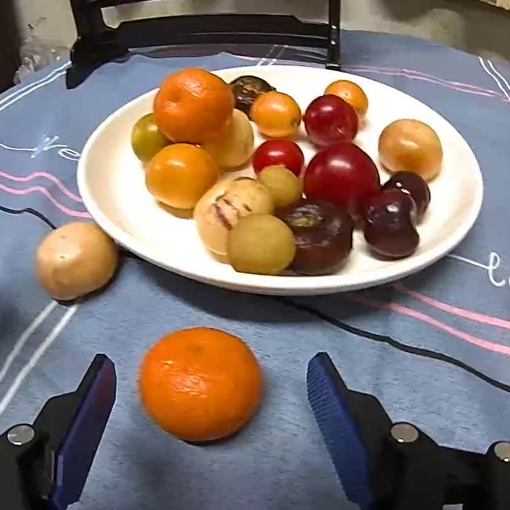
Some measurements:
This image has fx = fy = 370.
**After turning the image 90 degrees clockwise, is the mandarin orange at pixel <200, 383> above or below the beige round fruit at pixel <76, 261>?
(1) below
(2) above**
1

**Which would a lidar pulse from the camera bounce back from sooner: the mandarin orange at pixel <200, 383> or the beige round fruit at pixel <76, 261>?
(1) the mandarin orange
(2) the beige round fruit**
1

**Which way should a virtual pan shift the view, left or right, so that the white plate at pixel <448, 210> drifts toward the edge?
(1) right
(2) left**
2

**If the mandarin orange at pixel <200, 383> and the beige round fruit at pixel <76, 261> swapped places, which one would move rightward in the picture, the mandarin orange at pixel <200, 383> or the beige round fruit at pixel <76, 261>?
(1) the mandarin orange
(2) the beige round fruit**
2

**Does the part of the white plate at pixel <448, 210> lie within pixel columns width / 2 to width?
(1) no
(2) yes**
2

